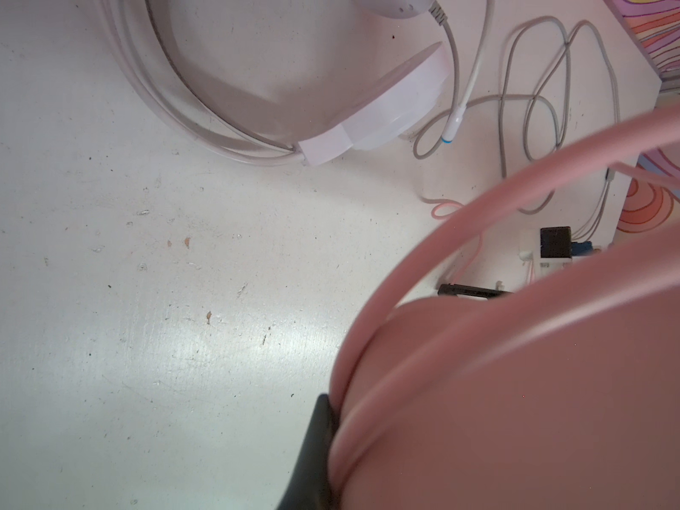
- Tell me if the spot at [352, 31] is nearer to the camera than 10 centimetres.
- No.
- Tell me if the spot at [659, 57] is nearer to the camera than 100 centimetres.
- Yes.
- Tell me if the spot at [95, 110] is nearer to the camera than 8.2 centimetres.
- No.
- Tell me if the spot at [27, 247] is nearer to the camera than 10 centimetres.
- No.
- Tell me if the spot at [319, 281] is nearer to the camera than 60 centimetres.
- Yes.
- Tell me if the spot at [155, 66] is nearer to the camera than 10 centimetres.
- No.
